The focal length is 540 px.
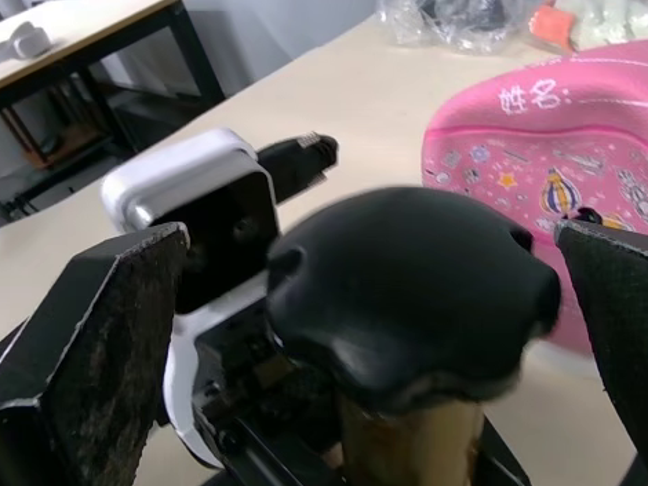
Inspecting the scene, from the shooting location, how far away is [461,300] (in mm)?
74

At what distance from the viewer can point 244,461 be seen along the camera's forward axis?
0.148 m

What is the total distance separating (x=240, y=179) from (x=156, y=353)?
8.7cm

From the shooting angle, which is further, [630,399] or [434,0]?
[434,0]

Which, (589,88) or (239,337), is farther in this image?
(589,88)

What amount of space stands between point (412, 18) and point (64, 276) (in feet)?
2.401

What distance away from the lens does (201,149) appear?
16.7 cm

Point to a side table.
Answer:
(84, 21)

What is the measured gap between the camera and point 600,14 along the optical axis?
51.3 cm

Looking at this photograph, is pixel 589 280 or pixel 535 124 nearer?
pixel 589 280

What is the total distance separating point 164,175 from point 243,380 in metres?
0.066

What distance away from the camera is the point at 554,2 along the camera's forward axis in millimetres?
576

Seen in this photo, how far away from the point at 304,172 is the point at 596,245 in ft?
0.390

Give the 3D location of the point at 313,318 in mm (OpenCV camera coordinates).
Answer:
(-1, 11, 77)

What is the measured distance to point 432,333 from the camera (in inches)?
2.84

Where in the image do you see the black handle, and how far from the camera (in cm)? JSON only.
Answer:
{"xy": [410, 293], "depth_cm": 7.6}

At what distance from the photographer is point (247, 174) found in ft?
0.542

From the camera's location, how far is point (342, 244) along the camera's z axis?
8.5cm

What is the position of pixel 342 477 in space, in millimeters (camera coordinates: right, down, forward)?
(4, 56, 132)
